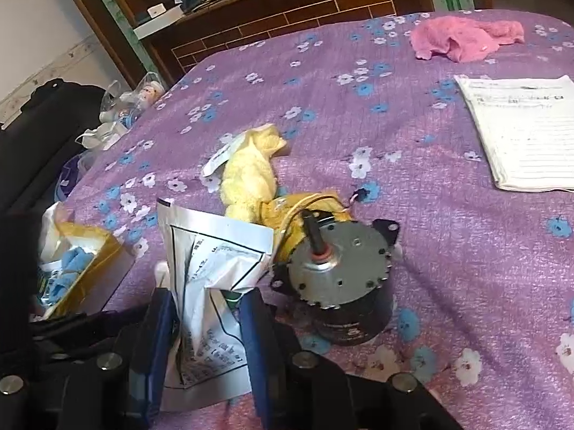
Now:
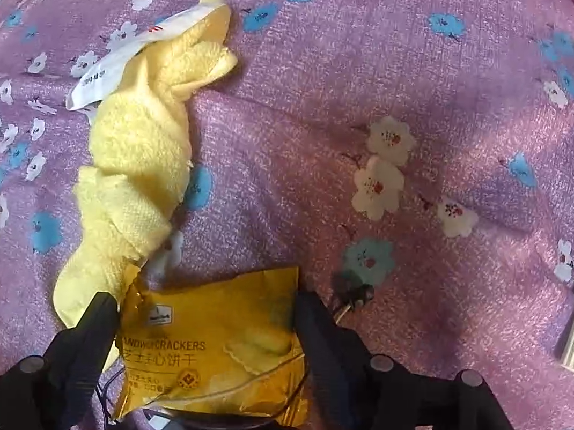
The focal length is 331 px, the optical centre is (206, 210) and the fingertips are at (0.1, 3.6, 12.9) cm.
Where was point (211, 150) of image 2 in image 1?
[283, 176]
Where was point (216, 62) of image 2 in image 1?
[278, 142]
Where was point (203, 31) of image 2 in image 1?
[270, 131]
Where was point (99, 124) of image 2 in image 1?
[231, 162]
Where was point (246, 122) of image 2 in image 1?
[297, 162]
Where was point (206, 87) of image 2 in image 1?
[275, 156]
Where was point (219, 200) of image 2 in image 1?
[292, 191]
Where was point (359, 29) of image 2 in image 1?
[338, 123]
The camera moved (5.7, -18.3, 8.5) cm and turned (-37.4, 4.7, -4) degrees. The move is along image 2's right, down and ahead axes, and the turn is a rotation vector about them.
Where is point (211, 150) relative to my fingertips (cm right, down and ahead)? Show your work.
Match in image 1: (283, 176)
Lens distortion: small
With the camera's turn undone = (283, 176) rotated by (37.4, -4.7, 4) degrees = (288, -90)
Shift in y = -90 - 150 = -240 px
Pixels from centre = -90 - 210 = -300 px
Depth = (focal length × move down - pixels from centre × move ahead) / shift = (331 × (-18.3) - (-300) × 8.5) / (-240) = (-6057.3 - (-2550)) / (-240) = -3507.3 / (-240) = 14.6 cm
Right of the camera = (x - centre x) × depth / focal length = (211 - 206) × 14.6 / 331 = 0.2 cm
Down from the camera = (y - centre y) × depth / focal length = (150 - 210) × 14.6 / 331 = -2.6 cm
From the fingertips = (right, down, depth) - fingertips = (0.2, -2.6, 14.6) - (0.1, 3.6, 12.9) = (0.1, -6.2, 1.7) cm
Would the fingertips close on that exact spot? no
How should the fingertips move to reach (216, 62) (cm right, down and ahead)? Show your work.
Match in image 1: (278, 142)
Lens distortion: small
With the camera's turn undone = (278, 142) rotated by (37.4, -4.7, 4) degrees = (293, -157)
Shift in y = -157 - 62 = -219 px
Pixels from centre = -157 - 210 = -367 px
Depth = (focal length × move down - pixels from centre × move ahead) / shift = (331 × (-18.3) - (-367) × 8.5) / (-219) = (-6057.3 - (-3119.5)) / (-219) = -2937.8 / (-219) = 13.4 cm
Right of the camera ≈ 0.5 cm
Down from the camera ≈ -6.4 cm
From the fingertips = (right, down, depth) - fingertips = (0.5, -6.4, 13.4) - (0.1, 3.6, 12.9) = (0.4, -10.0, 0.5) cm
Would the fingertips close on that exact spot? no
